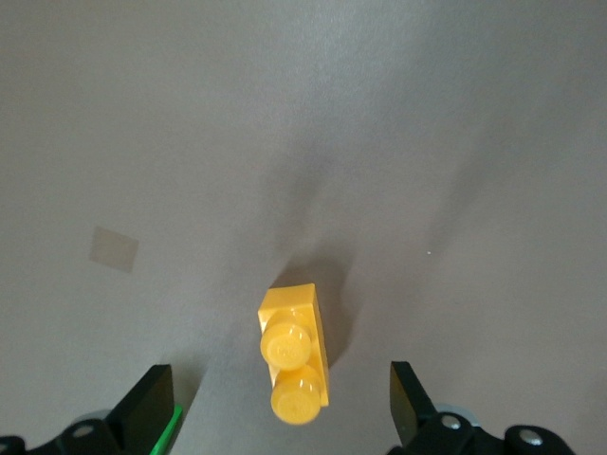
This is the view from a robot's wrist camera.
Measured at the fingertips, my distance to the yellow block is 0.9 in.
